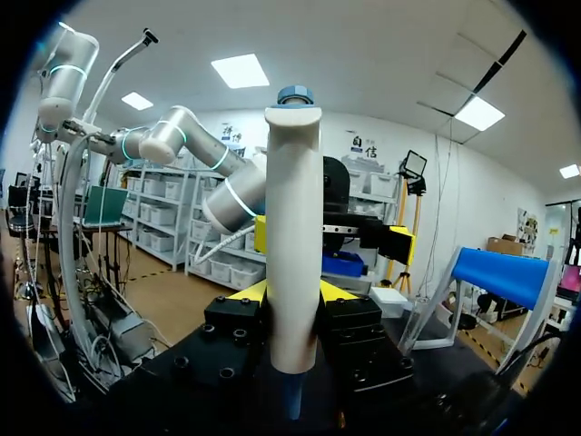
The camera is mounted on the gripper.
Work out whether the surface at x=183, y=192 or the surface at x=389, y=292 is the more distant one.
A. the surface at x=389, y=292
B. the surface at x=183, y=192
B
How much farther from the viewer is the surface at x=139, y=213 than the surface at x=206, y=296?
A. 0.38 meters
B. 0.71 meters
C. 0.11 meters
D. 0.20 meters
B
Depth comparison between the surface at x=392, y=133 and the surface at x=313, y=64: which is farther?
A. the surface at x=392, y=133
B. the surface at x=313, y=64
A
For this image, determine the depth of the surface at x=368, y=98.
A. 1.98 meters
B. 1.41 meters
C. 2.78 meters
A
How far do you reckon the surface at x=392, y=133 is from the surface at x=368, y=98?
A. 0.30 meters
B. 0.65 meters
B
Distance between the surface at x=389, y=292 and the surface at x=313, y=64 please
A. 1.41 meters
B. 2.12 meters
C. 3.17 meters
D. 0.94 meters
B
